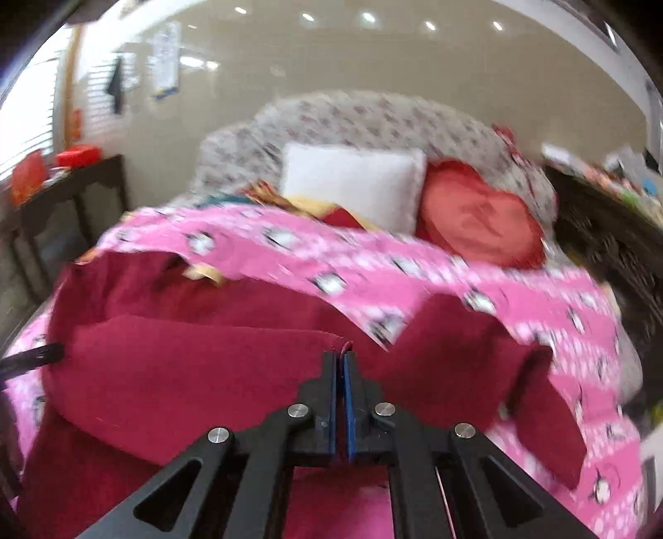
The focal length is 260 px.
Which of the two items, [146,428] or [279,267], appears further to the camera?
[279,267]

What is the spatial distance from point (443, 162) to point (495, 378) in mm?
705

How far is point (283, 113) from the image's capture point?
0.683 m

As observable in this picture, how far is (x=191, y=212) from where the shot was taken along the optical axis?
47.7cm

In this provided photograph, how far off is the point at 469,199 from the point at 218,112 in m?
1.132

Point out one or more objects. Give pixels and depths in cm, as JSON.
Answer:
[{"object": "pink blanket", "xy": [414, 265], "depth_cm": 35.9}, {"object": "dark red garment", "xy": [199, 365], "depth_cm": 12.6}]

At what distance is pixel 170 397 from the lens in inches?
4.61

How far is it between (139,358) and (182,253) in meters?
0.220

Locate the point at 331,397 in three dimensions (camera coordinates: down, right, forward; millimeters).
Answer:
(36, -1, 85)

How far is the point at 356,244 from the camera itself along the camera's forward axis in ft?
1.296

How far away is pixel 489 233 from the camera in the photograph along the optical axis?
0.566 metres

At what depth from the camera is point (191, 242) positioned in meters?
0.313

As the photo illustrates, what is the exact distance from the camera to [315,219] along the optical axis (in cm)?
57.8

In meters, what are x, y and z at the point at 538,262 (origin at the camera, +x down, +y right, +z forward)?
(-0.089, 0.570, 0.539)

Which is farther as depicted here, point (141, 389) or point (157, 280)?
point (157, 280)

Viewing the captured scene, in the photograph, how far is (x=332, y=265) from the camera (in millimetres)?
352

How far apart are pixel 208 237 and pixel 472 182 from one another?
73.4cm

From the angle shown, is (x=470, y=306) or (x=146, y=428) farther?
(x=470, y=306)
